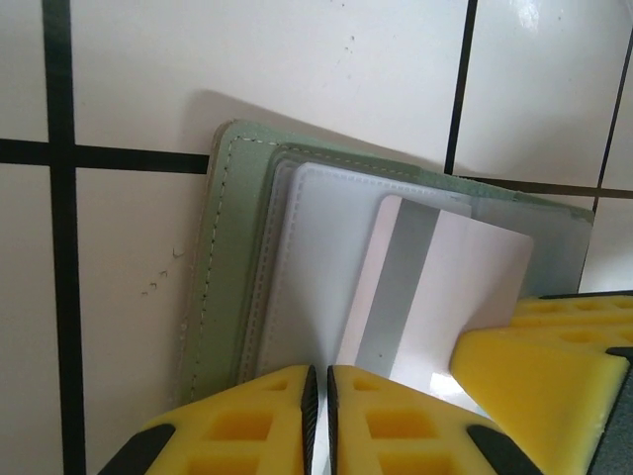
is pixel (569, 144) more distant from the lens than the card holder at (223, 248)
yes
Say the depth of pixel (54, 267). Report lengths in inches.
2.8 inches
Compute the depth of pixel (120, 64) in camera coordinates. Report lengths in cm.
7.0 centimetres
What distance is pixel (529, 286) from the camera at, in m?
0.150 metres
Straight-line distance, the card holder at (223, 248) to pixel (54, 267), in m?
0.031 metres
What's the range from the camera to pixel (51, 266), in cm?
7.1 centimetres
